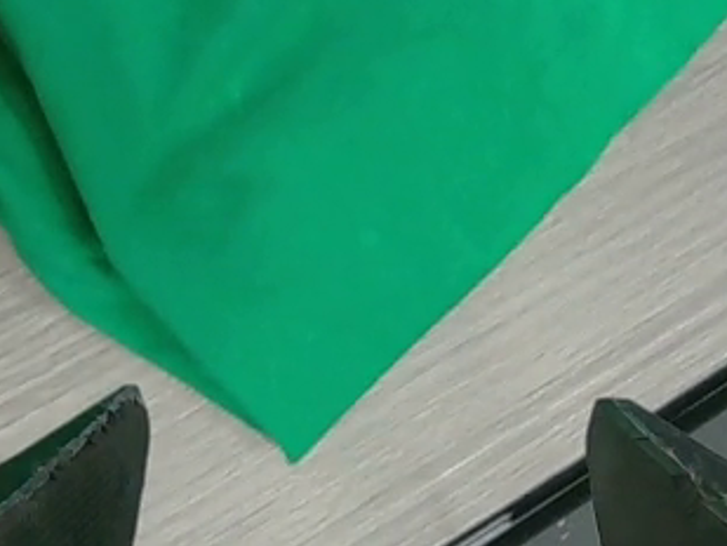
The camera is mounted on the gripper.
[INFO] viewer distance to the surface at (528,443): 36.2 cm
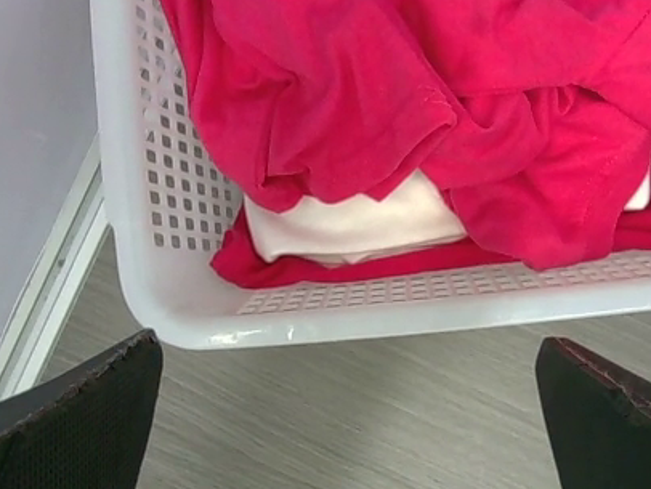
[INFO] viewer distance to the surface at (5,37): 35.9 cm
